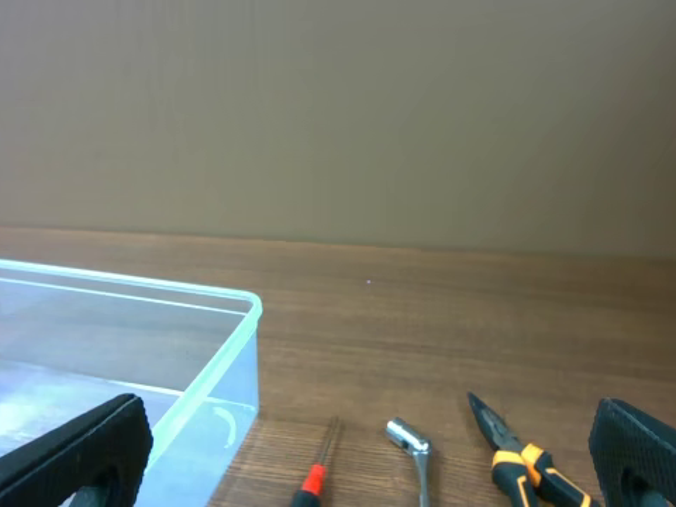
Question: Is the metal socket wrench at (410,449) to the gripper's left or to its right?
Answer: Right

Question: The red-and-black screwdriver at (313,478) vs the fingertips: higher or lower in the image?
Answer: Lower

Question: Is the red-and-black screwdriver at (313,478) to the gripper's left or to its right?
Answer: Left

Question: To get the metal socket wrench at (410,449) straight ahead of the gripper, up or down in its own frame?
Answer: Down

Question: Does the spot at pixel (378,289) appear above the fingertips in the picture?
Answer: Yes

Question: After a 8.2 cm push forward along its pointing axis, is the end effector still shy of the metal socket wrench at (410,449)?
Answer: Yes

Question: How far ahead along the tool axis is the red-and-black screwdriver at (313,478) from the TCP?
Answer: About 128 mm

